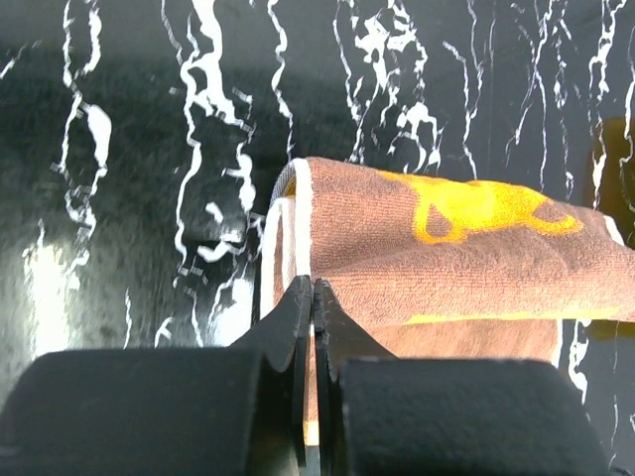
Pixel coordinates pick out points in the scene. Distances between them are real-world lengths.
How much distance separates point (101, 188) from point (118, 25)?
7.7 centimetres

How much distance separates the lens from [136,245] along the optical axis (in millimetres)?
190

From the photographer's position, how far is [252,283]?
21.5 cm

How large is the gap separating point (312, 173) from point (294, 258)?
4.0 centimetres

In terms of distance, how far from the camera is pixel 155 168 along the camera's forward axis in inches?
7.49

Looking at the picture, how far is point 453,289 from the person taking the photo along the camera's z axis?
0.174 meters

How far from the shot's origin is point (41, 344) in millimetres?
177

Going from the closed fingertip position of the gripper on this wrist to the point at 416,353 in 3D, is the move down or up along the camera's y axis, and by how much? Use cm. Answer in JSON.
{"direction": "down", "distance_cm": 4.7}

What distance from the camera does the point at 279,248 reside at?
0.198 metres

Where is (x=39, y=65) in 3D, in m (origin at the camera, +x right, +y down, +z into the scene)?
(-0.123, -0.077, 0.168)

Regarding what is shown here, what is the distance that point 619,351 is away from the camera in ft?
1.181

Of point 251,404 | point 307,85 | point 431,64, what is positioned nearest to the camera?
point 251,404

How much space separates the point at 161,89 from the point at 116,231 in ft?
0.238

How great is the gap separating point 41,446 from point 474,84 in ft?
0.968

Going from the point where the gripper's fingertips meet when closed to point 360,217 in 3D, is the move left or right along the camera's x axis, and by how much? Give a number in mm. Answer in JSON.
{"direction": "right", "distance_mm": 21}

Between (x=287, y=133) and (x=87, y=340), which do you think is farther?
(x=287, y=133)

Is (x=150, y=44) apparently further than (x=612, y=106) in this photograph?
No

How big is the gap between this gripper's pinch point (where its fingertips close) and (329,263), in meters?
0.024

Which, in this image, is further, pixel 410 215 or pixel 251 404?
pixel 410 215

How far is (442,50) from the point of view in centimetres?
25.1

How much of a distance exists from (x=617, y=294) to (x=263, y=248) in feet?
0.653

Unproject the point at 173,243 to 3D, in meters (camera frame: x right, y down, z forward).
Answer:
(-0.074, 0.001, 0.196)

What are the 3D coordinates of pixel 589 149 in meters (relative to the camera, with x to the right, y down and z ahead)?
(0.225, -0.077, 0.318)

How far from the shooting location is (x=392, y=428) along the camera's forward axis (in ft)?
0.098

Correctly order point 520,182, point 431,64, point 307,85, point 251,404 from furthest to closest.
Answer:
point 520,182, point 431,64, point 307,85, point 251,404

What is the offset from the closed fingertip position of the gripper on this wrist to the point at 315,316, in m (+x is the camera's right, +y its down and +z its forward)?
(0.001, 0.001, -0.044)

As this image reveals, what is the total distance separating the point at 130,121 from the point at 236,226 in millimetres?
72
